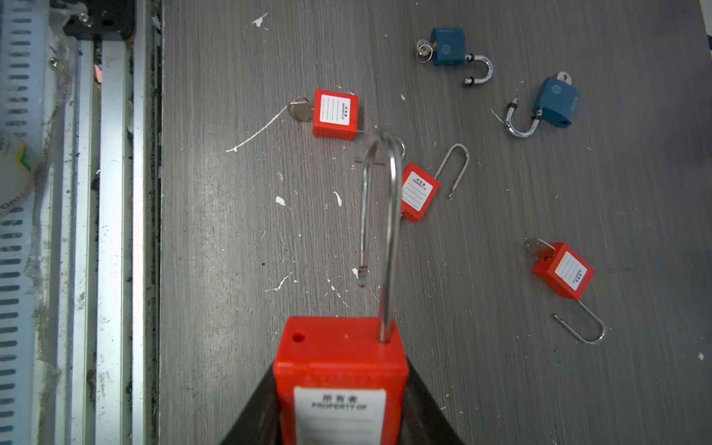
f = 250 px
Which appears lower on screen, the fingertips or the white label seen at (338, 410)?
the white label seen at (338, 410)
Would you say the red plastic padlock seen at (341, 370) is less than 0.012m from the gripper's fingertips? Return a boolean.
false
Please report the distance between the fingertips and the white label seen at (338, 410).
about 2.1cm
